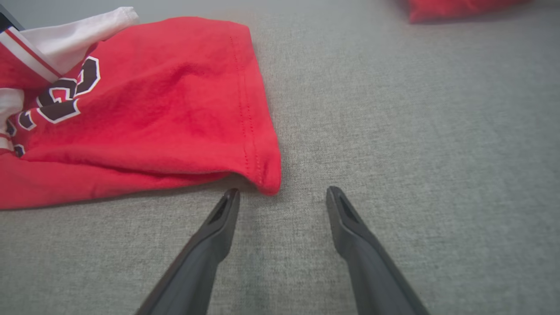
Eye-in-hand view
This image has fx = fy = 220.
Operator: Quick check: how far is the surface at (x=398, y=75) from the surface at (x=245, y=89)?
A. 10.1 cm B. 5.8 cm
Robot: A. 10.1 cm
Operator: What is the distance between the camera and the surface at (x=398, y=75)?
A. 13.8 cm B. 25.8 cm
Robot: A. 13.8 cm
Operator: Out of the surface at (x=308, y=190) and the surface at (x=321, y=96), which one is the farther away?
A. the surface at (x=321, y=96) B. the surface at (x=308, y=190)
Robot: A. the surface at (x=321, y=96)
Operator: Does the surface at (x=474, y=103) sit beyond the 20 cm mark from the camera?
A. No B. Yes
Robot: A. No
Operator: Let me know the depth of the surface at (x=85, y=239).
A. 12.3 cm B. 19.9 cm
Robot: A. 12.3 cm
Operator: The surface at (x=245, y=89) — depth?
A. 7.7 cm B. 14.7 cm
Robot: B. 14.7 cm
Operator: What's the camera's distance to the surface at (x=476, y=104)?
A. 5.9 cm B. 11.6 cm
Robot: B. 11.6 cm
